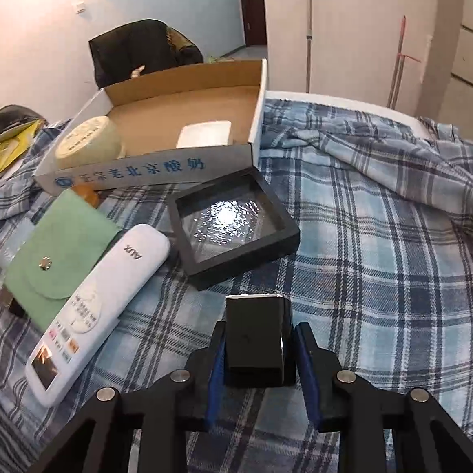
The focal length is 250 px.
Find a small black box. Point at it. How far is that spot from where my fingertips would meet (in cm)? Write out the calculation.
Where the fingertips would meet: pixel (261, 333), depth ≈ 12.9 cm
Small black box: pixel (257, 339), depth ≈ 9.7 cm
Forward = object depth - fingertip depth = 9.7 - 12.9 = -3.2 cm
Right of the fingertips ≈ -0.2 cm
Down from the fingertips ≈ -0.7 cm
Total distance = √(forward² + right² + down²) = √((-3.2)² + (-0.2)² + (-0.7)²) = 3.3 cm
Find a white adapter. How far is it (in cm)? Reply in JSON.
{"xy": [204, 134], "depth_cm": 18.8}
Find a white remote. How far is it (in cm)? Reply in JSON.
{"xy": [98, 314], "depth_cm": 12.2}
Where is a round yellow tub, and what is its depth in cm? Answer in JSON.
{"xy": [87, 141], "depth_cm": 16.5}
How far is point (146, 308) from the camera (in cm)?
13.9
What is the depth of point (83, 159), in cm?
16.8
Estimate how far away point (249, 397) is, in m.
0.114
